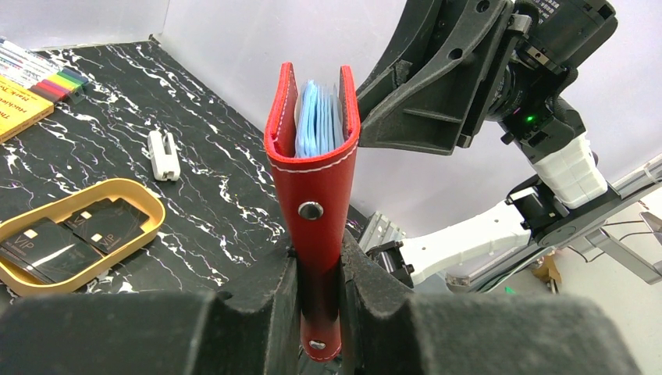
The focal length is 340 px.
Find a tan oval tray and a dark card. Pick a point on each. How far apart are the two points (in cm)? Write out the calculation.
Tan oval tray: at (115, 187), depth: about 49.4 cm
Dark card: at (47, 246), depth: about 39.5 cm
Offset in the image plane: about 7.3 cm
Depth offset = 49.4 - 39.5 = 9.9 cm
Total distance = sqrt(offset in the image plane^2 + depth offset^2) = sqrt(7.3^2 + 9.9^2) = 12.3 cm
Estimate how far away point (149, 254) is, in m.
0.484
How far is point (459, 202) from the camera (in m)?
0.785
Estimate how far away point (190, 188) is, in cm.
60.2
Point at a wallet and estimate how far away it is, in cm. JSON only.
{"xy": [311, 179], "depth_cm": 8.6}
